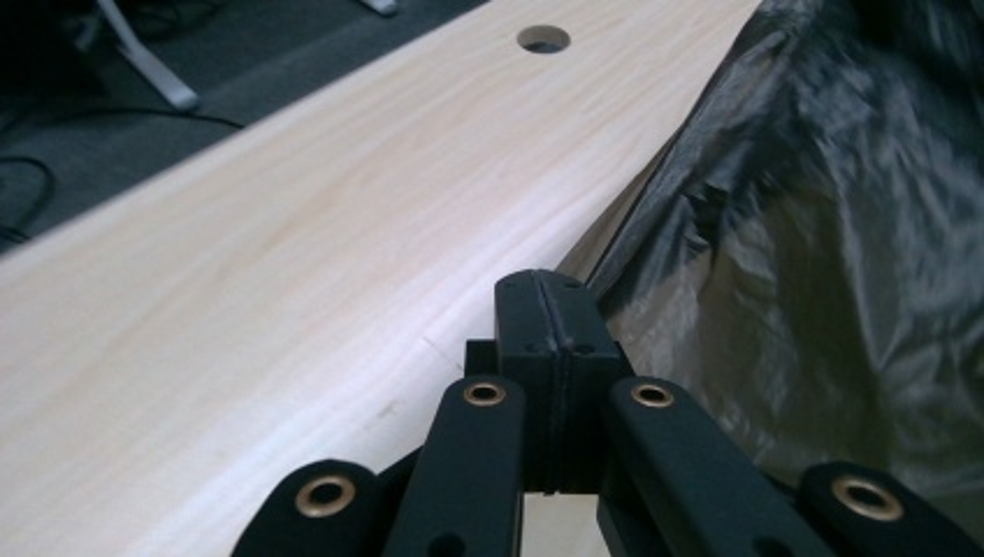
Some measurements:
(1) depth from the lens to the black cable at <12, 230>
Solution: 1.31 m
